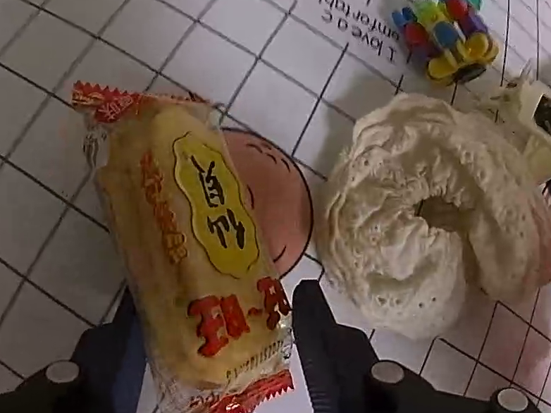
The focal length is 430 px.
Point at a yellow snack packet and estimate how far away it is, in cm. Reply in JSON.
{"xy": [194, 233], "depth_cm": 10.3}
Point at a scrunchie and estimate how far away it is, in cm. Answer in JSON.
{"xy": [419, 219], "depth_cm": 13.2}
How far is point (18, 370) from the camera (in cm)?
12.2
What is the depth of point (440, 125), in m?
0.14
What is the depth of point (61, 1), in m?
0.16
